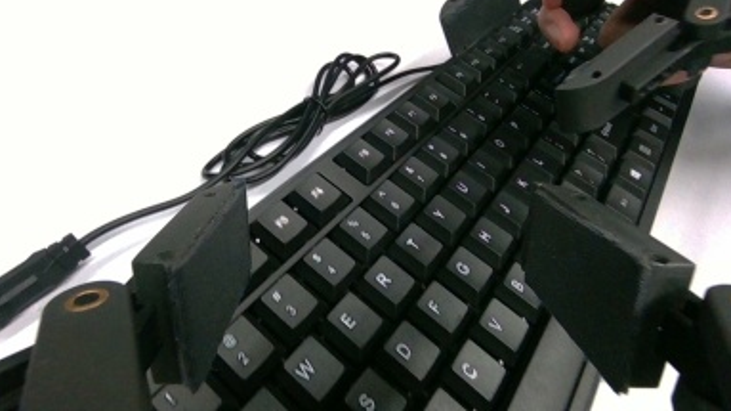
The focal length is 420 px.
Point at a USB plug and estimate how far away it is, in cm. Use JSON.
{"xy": [10, 293], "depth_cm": 12.8}
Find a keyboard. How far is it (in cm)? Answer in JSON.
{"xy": [394, 320], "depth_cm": 13.7}
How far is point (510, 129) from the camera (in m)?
0.204
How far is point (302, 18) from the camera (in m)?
0.279
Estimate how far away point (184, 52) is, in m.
0.236
